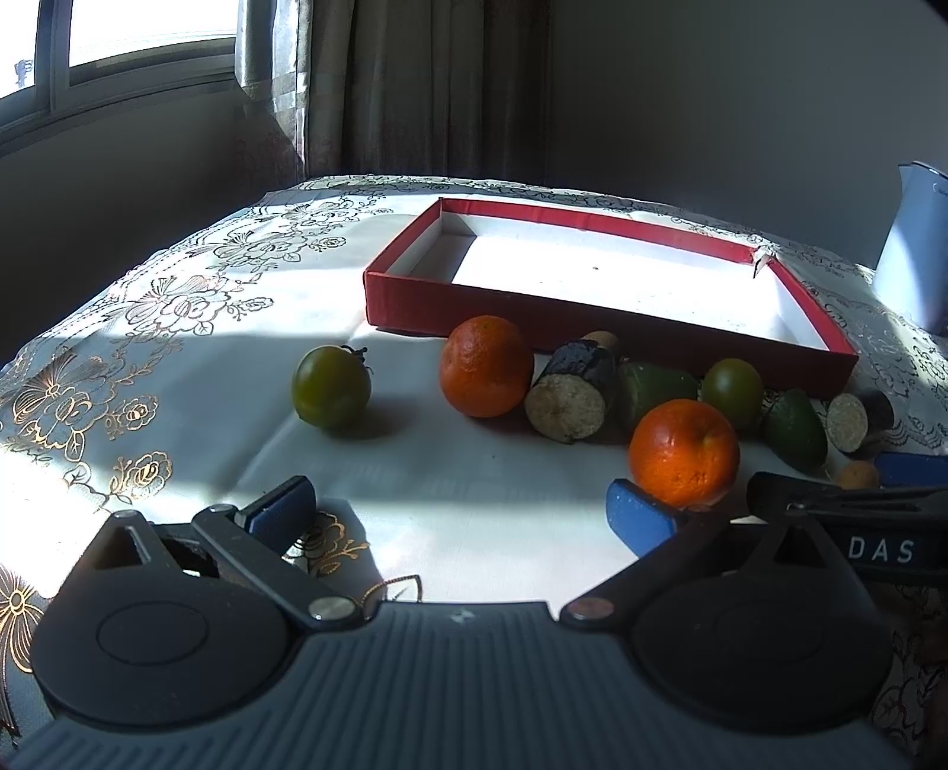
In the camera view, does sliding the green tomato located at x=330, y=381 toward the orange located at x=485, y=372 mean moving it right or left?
Right
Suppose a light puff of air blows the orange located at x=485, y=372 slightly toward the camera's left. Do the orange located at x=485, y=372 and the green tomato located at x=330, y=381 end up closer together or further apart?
Closer together
